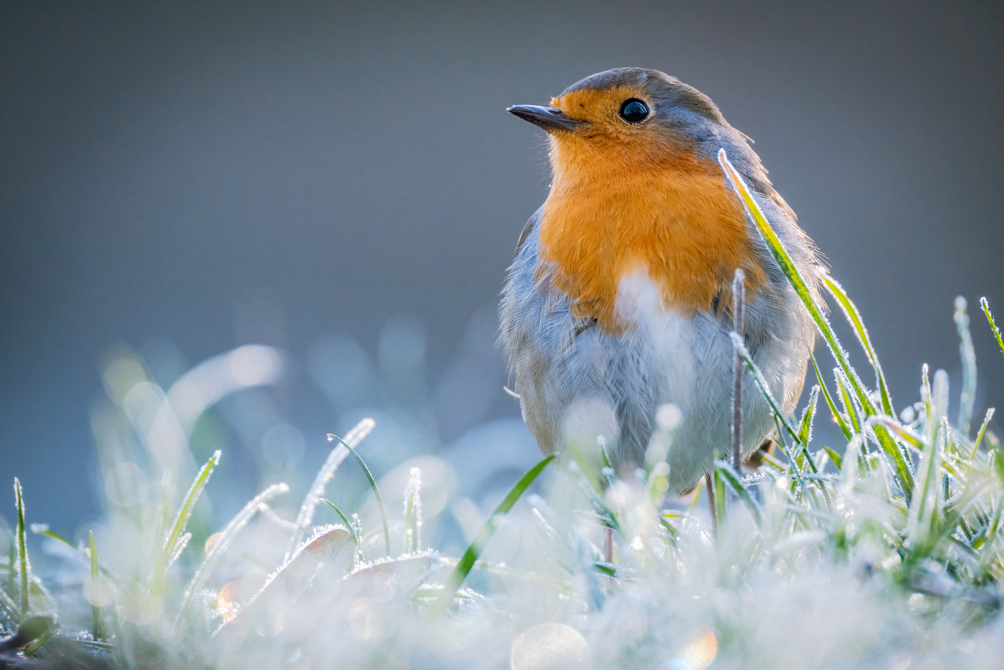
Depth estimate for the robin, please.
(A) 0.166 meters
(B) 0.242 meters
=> (A)
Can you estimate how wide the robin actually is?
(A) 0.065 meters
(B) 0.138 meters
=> (A)
